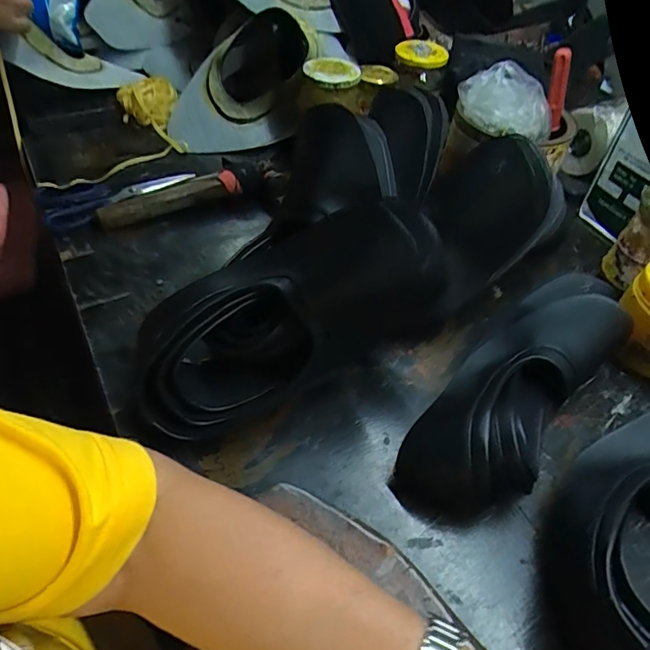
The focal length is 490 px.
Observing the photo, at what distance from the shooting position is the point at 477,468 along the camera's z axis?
13.13 inches

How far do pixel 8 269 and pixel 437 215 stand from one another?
26.19 inches

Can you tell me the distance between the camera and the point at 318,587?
0.757ft

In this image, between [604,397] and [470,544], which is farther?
[604,397]

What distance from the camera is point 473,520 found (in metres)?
0.37

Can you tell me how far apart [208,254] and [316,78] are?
233 millimetres

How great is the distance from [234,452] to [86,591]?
0.17m

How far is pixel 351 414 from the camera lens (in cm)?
42.1

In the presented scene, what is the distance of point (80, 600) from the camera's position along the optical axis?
0.23 metres

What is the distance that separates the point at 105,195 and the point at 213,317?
317 millimetres

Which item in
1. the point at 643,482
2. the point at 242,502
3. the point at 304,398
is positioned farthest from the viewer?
the point at 304,398

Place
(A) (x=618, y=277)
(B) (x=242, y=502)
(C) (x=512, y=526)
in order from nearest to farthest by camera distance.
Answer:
1. (B) (x=242, y=502)
2. (C) (x=512, y=526)
3. (A) (x=618, y=277)

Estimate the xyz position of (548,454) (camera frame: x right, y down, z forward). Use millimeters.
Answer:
(187, 108, 403)

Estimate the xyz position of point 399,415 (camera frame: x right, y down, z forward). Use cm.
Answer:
(6.5, 7.9, 42.3)

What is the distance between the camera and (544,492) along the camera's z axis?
0.38m

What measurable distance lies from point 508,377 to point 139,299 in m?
0.36

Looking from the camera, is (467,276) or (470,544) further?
(467,276)

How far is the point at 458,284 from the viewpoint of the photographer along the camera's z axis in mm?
453

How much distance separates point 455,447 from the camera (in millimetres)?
347

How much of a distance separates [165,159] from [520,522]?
23.25 inches

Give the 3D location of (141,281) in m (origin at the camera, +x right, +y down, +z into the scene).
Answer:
(-0.195, -0.046, 0.522)

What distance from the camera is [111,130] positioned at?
729 mm

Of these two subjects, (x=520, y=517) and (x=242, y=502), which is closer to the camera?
(x=242, y=502)
